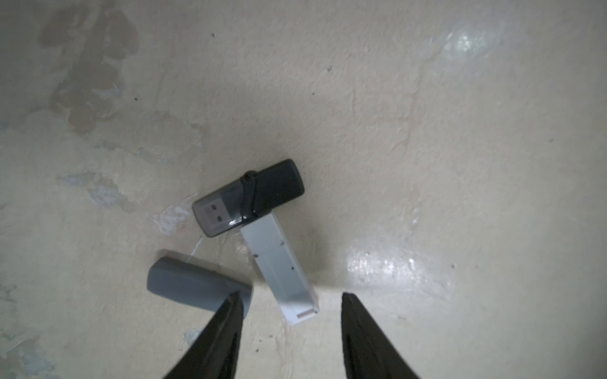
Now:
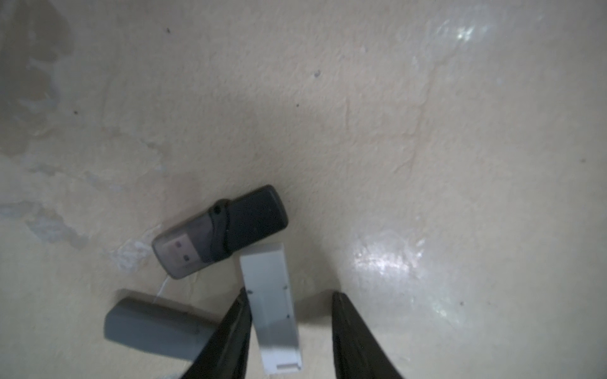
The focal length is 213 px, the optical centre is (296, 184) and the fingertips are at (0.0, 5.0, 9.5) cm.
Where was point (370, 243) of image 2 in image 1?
[373, 210]
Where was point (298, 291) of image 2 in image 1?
[310, 252]
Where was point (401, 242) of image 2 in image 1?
[399, 210]
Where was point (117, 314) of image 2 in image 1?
[159, 268]
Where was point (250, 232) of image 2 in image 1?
[273, 198]
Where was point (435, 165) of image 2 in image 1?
[426, 143]
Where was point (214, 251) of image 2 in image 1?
[243, 213]
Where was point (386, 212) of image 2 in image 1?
[386, 183]
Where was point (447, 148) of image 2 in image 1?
[436, 130]
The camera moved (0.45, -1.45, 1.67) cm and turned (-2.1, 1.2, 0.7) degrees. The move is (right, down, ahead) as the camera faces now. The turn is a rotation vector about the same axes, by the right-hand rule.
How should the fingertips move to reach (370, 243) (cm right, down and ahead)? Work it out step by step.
Same point in image 1: (373, 210)
Lens distortion: small
Without the rotation = (373, 210) rotated by (2.1, -1.2, -0.7) degrees = (368, 201)
Shift in y = 201 - 243 = -42 px
Pixels from centre = 201 - 184 = 17 px
Depth = (focal length × move down - pixels from centre × move ahead) / shift = (213 × (-1.45) - 17 × 1.67) / (-42) = (-308.85 - 28.39) / (-42) = -337.24 / (-42) = 8.0 cm
Right of the camera = (x - centre x) × depth / focal length = (370 - 296) × 8.0 / 213 = 2.8 cm
Down from the camera = (y - centre y) × depth / focal length = (243 - 184) × 8.0 / 213 = 2.2 cm
From the fingertips = (right, down, depth) - fingertips = (2.8, 2.2, 8.0) - (0.0, 5.0, 9.5) = (2.8, -2.8, -1.5) cm
Between the fingers? no
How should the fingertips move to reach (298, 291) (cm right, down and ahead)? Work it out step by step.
Same point in image 1: (310, 252)
Lens distortion: small
Without the rotation = (310, 252) rotated by (2.1, -1.2, -0.7) degrees = (306, 243)
Shift in y = 243 - 291 = -48 px
Pixels from centre = 243 - 184 = 59 px
Depth = (focal length × move down - pixels from centre × move ahead) / shift = (213 × (-1.45) - 59 × 1.67) / (-48) = (-308.85 - 98.53) / (-48) = -407.38 / (-48) = 8.5 cm
Right of the camera ≈ 0.1 cm
Down from the camera ≈ 4.0 cm
From the fingertips = (right, down, depth) - fingertips = (0.1, 4.0, 8.5) - (0.0, 5.0, 9.5) = (0.1, -1.0, -1.0) cm
Between the fingers? maybe
